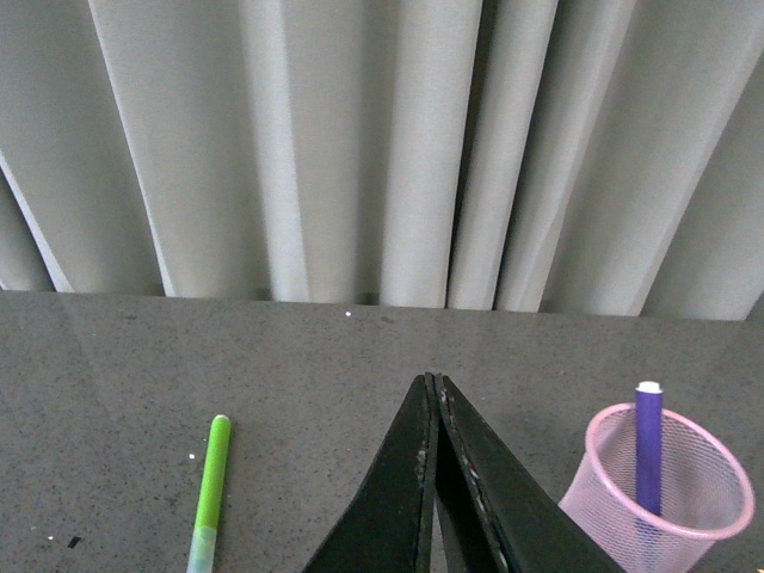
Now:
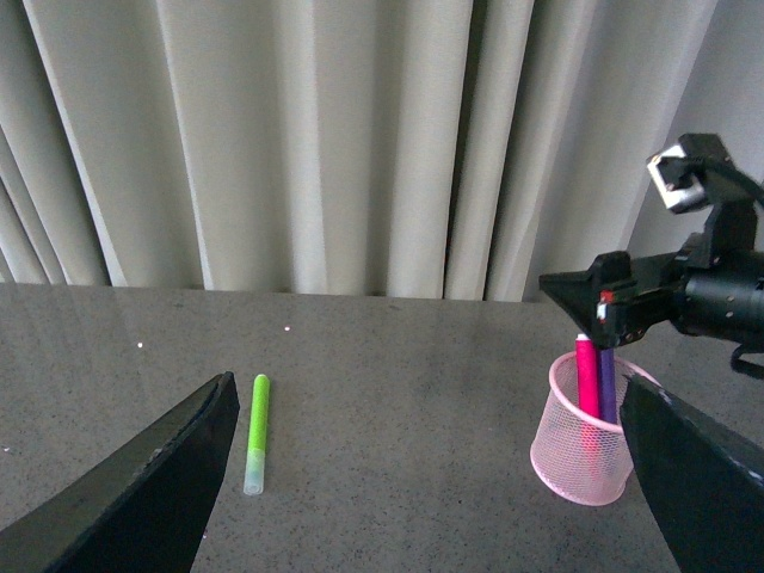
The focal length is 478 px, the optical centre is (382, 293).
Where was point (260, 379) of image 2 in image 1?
[219, 421]
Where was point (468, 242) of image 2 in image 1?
[477, 244]
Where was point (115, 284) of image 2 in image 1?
[58, 290]
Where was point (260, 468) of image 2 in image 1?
[209, 554]
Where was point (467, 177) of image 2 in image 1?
[477, 166]
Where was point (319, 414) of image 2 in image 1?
[290, 470]
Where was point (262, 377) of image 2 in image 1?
[221, 419]
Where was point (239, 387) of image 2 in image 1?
[193, 430]
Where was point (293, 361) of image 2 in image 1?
[262, 393]
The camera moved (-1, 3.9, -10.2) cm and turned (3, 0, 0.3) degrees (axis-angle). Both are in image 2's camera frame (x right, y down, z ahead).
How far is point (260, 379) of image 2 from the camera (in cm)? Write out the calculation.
Match in image 1: (219, 421)
Lens distortion: small
Without the rotation = (219, 421) rotated by (-3, 0, -0.3) degrees = (217, 449)
Disparity in y = 449 − 379 = 70 px
Pixels from centre = 449 − 293 = 156 px
Depth = (focal length × move down − pixels from centre × move ahead) / disparity = (478 × 3.9 − 156 × (-10.2)) / 70 = (1864.2 − (-1591.2)) / 70 = 3455.4 / 70 = 49.4 cm
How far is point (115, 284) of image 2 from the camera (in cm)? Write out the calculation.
Match in image 1: (58, 290)
Lens distortion: small
Without the rotation = (58, 290) rotated by (-3, 0, -0.3) degrees = (58, 317)
Disparity in x = 58 − 115 = -57 px
Pixels from centre = 58 − 382 = -324 px
Depth = (focal length × move right − pixels from centre × move ahead) / disparity = (478 × (-1) − (-324) × (-10.2)) / (-57) = (-478 − 3304.8) / (-57) = -3782.8 / (-57) = 66.4 cm
